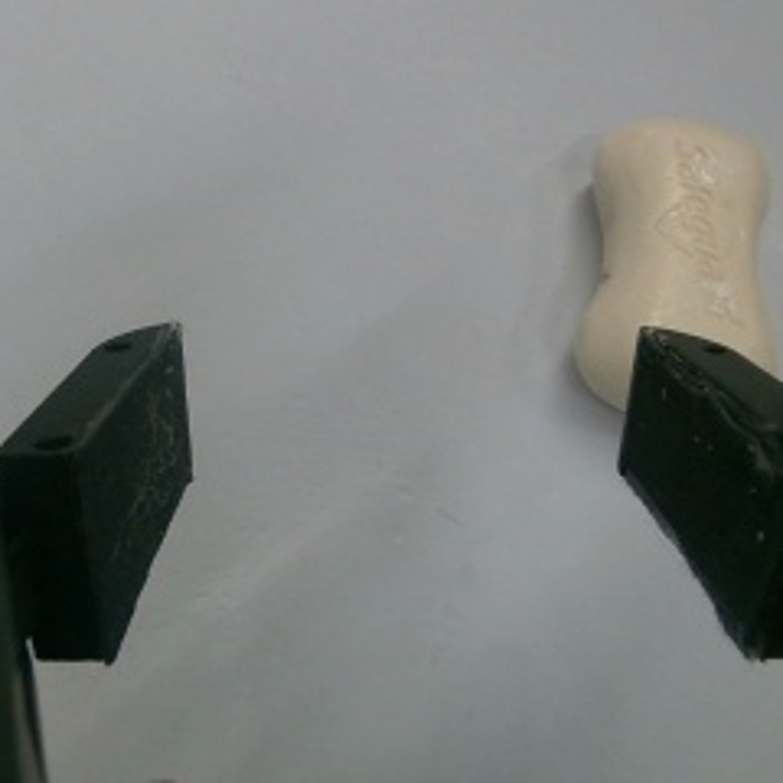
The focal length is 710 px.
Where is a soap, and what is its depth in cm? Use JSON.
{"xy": [680, 249], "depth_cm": 18.1}
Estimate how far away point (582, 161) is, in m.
0.230
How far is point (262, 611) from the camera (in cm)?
16.7
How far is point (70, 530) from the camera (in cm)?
7.4
